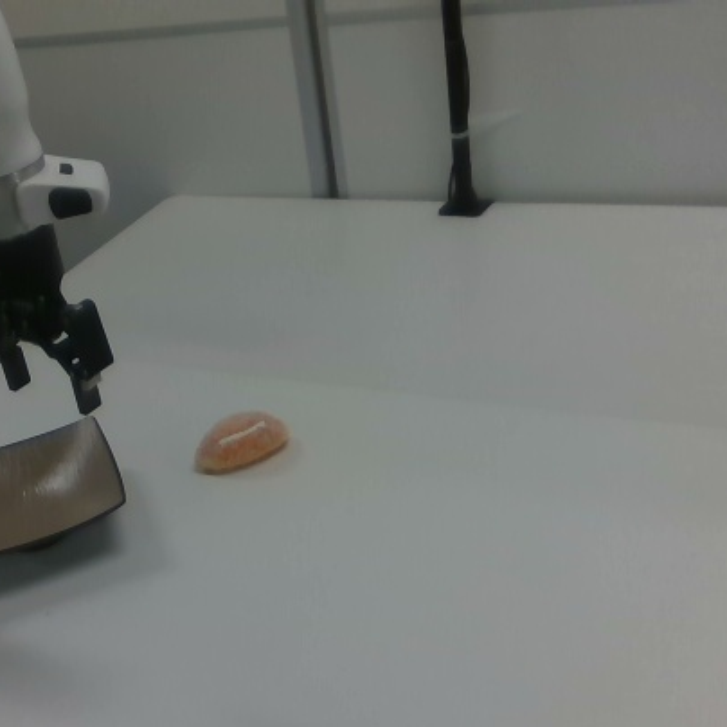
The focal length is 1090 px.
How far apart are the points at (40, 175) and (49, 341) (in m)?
0.138
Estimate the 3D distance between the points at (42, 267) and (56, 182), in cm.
7.3
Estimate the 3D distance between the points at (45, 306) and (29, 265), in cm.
3.8
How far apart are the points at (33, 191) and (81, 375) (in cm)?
15.9
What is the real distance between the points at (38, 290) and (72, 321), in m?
0.039
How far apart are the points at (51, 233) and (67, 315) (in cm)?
6.9
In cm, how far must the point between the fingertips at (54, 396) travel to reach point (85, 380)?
6.7
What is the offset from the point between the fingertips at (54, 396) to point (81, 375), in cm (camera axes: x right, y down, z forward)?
3.2, -1.6, -6.0
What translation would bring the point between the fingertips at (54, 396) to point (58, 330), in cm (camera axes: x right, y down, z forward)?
1.2, -5.4, -5.6
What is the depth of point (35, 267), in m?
0.864
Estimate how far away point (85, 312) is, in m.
0.876
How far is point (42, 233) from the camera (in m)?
0.866
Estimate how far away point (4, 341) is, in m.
0.945
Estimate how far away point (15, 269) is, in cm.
85.8
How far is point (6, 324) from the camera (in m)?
0.916
